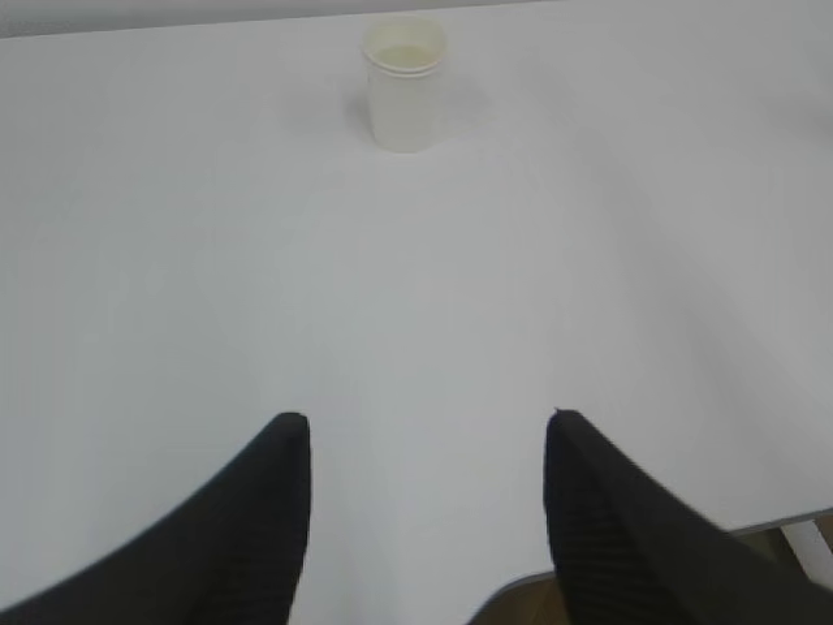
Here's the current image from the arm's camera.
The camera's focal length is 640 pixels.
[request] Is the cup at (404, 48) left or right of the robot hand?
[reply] left
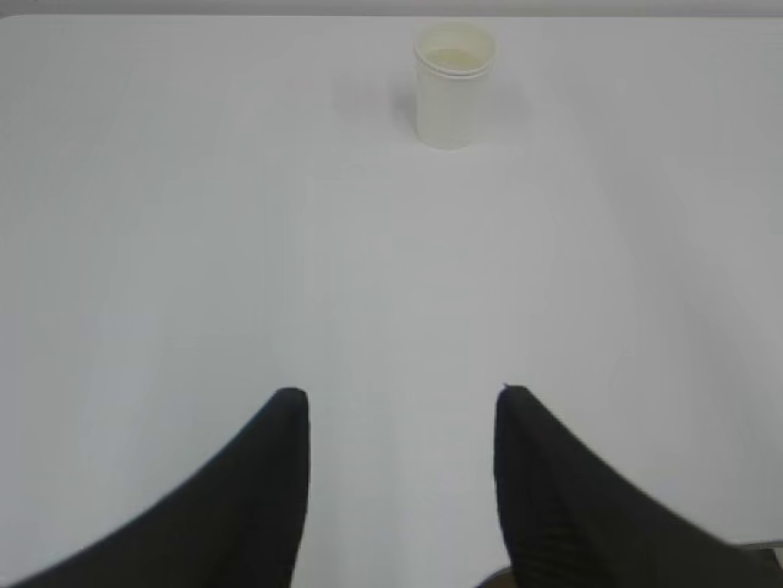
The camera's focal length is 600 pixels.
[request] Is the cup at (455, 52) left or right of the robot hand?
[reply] right
